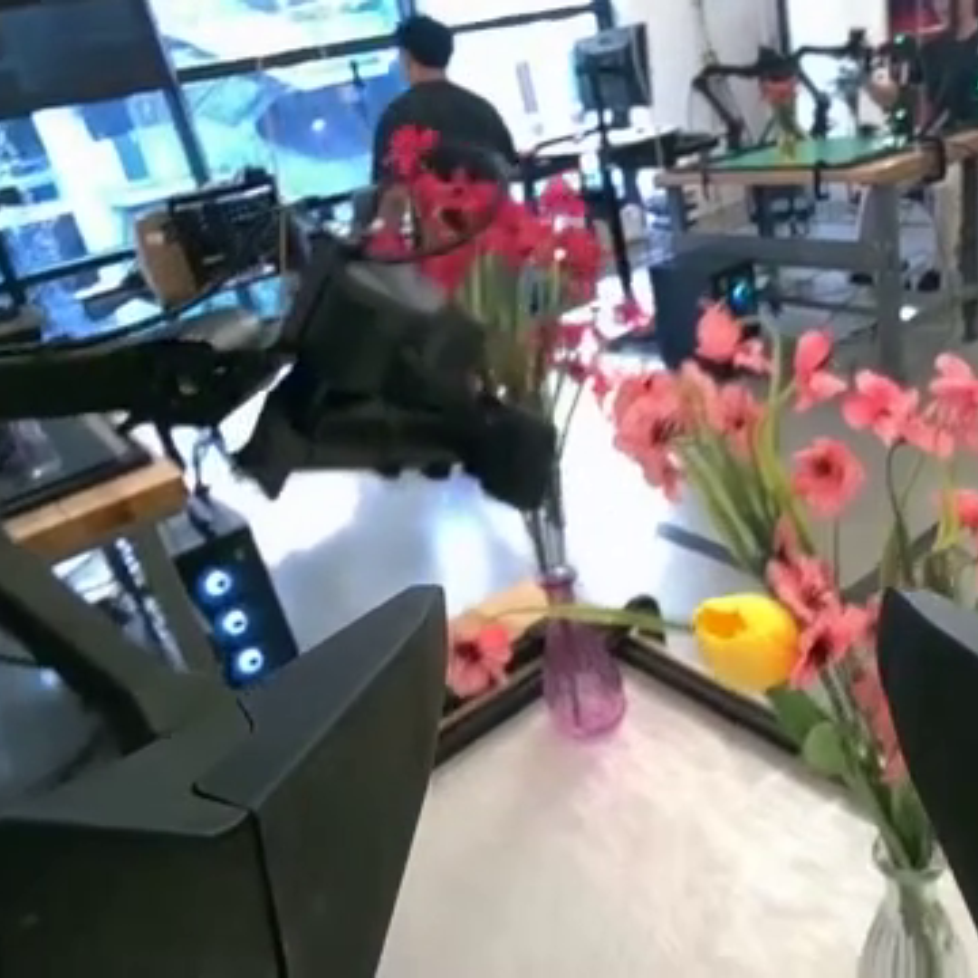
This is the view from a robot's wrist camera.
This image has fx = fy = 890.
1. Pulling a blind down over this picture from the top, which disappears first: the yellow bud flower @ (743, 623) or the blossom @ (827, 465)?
The blossom
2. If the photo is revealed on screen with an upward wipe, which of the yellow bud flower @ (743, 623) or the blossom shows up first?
The yellow bud flower
